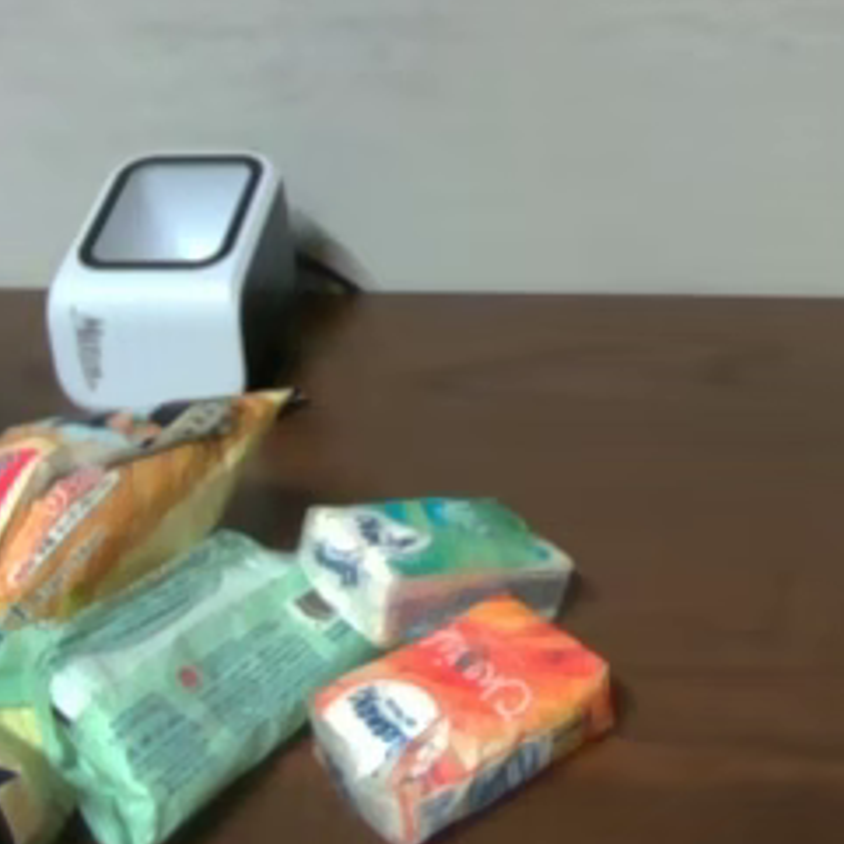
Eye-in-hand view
**Question:** If you pull the teal pack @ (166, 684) toward the centre of the photo, on which side of it are you, left or right?
**Answer:** right

**Question:** Is the teal pack lost if only the left half of the frame is kept?
**Answer:** no

